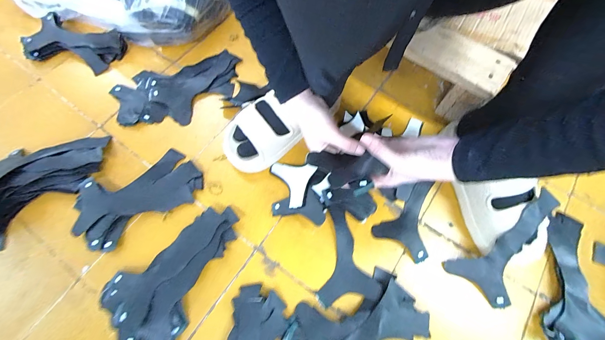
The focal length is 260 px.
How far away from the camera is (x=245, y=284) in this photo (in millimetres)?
410

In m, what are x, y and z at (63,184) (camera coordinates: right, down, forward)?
(-0.417, 0.026, 0.457)

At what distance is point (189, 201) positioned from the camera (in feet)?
1.509

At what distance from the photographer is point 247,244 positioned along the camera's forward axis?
43.5 centimetres

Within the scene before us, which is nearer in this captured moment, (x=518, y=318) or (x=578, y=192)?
(x=518, y=318)

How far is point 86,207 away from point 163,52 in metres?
0.352

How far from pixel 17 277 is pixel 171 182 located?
0.272 m

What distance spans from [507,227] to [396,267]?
170 mm

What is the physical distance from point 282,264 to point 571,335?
43.1cm

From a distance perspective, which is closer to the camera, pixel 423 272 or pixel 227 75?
pixel 423 272

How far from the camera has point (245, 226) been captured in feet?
1.457

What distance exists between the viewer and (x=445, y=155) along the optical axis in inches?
11.87

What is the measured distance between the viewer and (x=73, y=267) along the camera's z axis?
422 mm

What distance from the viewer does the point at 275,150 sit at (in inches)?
17.95

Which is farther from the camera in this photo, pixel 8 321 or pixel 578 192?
pixel 578 192

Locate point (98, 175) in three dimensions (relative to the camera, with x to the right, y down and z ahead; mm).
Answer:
(-364, 10, 468)

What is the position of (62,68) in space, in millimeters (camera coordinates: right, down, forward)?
(-516, -217, 562)

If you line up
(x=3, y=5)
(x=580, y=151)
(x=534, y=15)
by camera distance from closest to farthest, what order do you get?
(x=580, y=151)
(x=534, y=15)
(x=3, y=5)

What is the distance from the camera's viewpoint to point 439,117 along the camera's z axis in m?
0.519

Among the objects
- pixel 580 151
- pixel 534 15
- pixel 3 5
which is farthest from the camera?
pixel 3 5

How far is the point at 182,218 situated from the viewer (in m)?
0.448

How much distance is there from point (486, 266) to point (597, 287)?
0.582ft

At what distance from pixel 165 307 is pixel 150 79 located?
0.419m
